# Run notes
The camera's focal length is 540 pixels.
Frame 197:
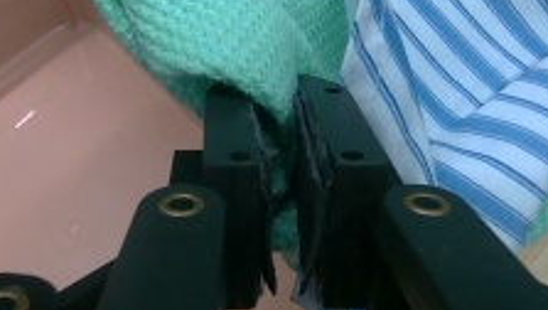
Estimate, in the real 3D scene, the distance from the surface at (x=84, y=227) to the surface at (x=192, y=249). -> 23.7 centimetres
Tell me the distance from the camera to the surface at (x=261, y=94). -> 9.3 centimetres
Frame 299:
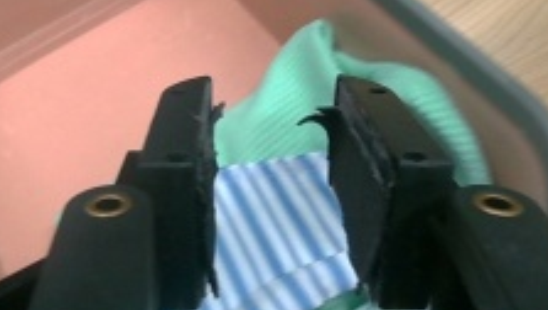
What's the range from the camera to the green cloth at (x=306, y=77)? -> 21.1 centimetres
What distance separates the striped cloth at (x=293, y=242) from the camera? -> 20.3 centimetres
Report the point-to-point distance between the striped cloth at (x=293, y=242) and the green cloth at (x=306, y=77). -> 6.4 centimetres
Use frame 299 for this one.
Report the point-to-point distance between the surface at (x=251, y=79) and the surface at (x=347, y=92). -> 17.8 centimetres
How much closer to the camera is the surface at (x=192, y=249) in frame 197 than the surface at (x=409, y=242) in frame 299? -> 2.2 centimetres
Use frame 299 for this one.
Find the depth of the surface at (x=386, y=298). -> 8.9 centimetres
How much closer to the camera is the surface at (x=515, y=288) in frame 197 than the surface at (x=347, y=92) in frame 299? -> 4.6 centimetres
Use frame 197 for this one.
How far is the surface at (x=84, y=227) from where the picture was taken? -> 28.1 centimetres
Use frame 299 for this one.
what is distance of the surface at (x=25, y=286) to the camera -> 6.9 centimetres
